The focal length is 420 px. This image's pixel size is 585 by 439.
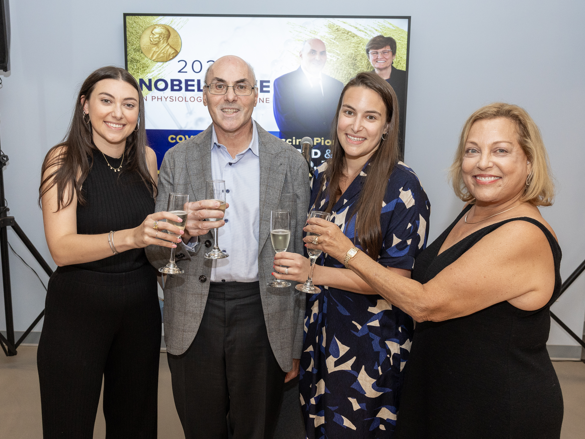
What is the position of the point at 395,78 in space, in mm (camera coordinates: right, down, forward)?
(897, -1228, 3693)

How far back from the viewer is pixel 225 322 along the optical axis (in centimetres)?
194

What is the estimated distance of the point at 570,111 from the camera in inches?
151

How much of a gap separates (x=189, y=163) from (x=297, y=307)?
84cm

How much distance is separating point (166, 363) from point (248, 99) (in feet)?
9.88

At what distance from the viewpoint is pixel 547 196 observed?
4.90 ft

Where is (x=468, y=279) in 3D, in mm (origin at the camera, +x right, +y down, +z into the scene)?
(569, 194, 1375)

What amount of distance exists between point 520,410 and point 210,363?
1.26m

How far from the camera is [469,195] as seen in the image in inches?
71.9

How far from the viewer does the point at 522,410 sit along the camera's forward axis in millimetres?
1378

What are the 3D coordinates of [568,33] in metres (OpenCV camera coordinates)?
(2.42, -1.64, 3.73)

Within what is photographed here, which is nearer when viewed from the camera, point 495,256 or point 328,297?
point 495,256

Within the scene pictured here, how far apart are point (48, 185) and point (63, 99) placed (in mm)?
2512

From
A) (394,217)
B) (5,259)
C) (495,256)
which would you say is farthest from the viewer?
(5,259)

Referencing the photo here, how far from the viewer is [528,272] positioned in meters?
1.35

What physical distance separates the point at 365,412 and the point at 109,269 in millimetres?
1261

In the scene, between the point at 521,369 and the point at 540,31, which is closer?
the point at 521,369

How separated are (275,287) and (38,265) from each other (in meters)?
3.31

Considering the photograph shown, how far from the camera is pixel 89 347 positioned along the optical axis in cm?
185

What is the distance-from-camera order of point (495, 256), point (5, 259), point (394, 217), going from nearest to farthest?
point (495, 256) < point (394, 217) < point (5, 259)

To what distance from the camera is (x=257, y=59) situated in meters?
3.72

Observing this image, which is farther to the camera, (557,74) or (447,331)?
(557,74)

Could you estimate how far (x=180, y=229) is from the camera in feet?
5.07
